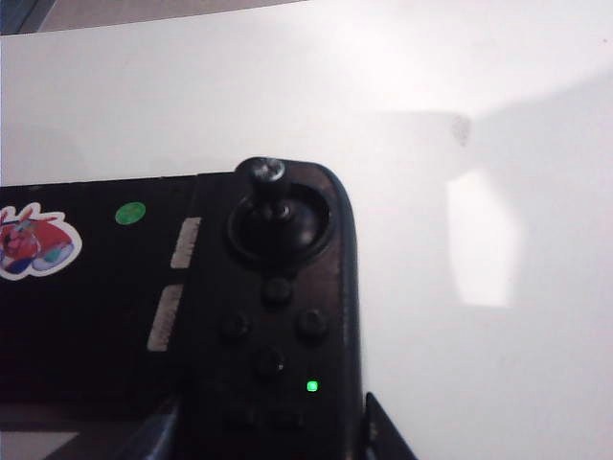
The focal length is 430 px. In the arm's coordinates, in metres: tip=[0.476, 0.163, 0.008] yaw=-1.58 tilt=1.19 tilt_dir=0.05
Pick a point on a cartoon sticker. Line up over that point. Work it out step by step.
Cartoon sticker: pixel (39, 243)
Going straight down, the gripper lands at: (271, 398)
Offset right in the picture ≈ -0.081 m
Offset up in the picture ≈ 0.050 m
Picture right, in the arm's axes = (cos(yaw), sin(yaw)) = (cos(-1.58), sin(-1.58)) = (-0.009, -1.000)
Picture up, in the arm's axes = (-sin(yaw), cos(yaw)) = (1.000, -0.009)
Move = offset right × picture right + offset up × picture up = -0.081 × (-0.009, -1.000) + 0.050 × (1.000, -0.009) = (0.051, 0.081) m
Goal = tip + move = (0.476, 0.163) + (0.051, 0.081) = (0.527, 0.244) m
Length of the move = √(0.051² + 0.081²) = 0.096 m
Lined up before moving (within 0.02 m)? 0.096 ≥ 0.02, so no
